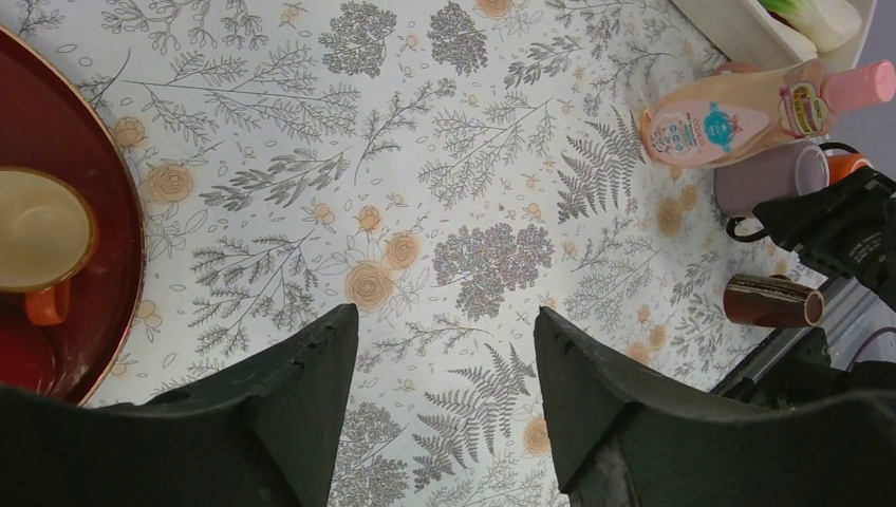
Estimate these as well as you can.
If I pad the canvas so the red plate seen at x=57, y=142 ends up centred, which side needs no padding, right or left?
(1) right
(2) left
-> (1) right
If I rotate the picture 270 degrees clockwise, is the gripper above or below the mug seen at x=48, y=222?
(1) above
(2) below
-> (1) above
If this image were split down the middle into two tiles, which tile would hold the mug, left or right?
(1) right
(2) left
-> (2) left
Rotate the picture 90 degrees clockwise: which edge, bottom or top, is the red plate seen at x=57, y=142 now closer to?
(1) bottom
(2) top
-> (2) top
